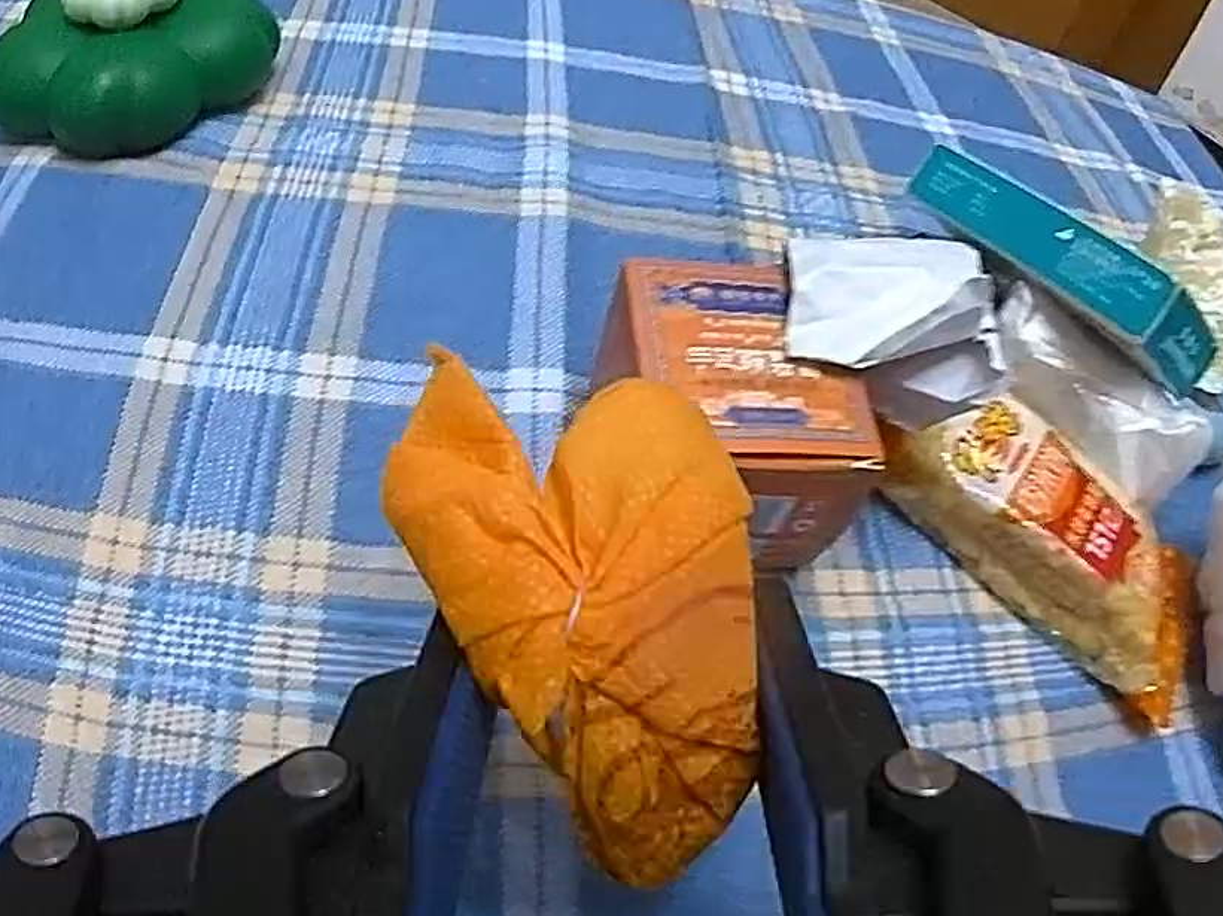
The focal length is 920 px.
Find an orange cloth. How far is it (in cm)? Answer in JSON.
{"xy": [595, 600], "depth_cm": 9.7}
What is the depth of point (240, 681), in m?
0.151
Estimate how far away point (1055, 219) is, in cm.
21.4
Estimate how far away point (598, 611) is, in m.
0.096
